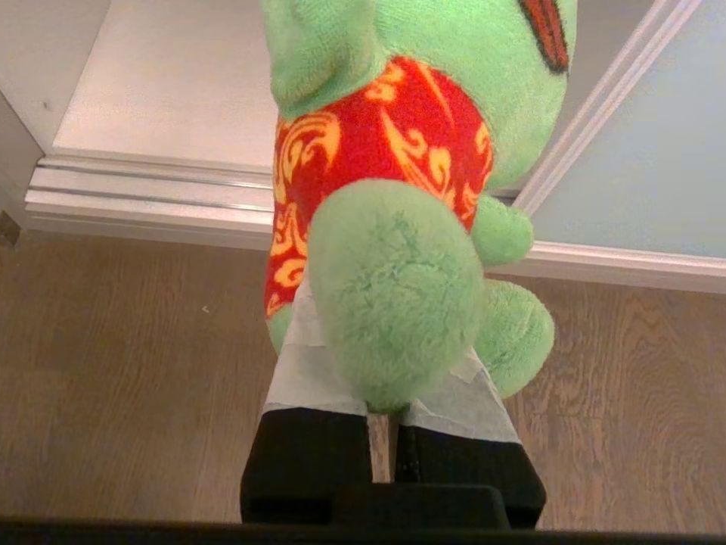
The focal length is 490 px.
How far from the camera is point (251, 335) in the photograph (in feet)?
2.376

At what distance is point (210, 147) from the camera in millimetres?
765

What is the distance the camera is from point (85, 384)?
2.168 ft

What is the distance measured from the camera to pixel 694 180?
608 mm

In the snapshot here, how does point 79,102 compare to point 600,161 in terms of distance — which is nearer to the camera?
point 600,161

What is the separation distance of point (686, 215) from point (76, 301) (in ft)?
2.850

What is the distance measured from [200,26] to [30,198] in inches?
17.01

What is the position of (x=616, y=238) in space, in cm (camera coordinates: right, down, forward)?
(36.2, -4.8, 73.0)

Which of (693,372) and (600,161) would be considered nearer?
(600,161)

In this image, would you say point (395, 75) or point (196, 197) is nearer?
point (395, 75)

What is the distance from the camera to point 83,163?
729 mm

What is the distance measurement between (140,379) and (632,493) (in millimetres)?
712

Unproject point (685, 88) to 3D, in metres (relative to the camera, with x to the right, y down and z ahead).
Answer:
(0.301, -0.173, 0.483)

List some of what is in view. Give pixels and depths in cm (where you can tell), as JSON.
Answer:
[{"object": "green frog", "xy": [408, 226]}, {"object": "sliding wardrobe door", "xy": [681, 151], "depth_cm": 56.2}, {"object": "floor", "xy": [23, 378], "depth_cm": 65.3}, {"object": "bottom shelf", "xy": [175, 91], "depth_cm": 80.2}]

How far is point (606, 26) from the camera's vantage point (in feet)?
1.396

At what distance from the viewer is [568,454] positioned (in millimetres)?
719

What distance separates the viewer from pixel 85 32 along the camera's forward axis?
2.596 ft

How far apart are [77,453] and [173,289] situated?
0.262m
